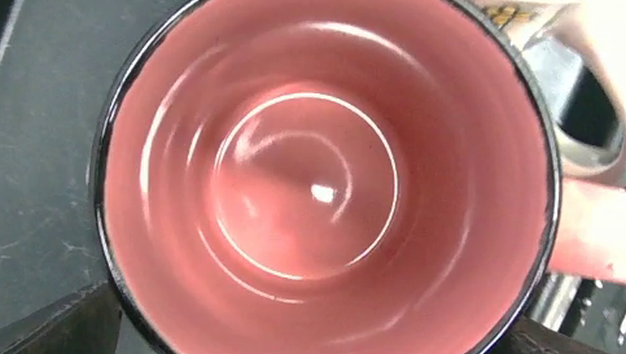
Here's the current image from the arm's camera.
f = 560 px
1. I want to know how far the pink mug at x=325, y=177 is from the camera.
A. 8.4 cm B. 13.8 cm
B. 13.8 cm
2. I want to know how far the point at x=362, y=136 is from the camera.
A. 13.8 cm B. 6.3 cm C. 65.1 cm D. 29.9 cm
A. 13.8 cm
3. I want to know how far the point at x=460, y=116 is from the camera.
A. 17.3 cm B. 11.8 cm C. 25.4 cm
B. 11.8 cm
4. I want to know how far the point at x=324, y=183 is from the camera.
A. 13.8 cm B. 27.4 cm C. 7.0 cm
A. 13.8 cm
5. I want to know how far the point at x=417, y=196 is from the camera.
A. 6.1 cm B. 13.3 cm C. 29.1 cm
B. 13.3 cm
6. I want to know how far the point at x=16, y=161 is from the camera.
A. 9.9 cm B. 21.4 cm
B. 21.4 cm
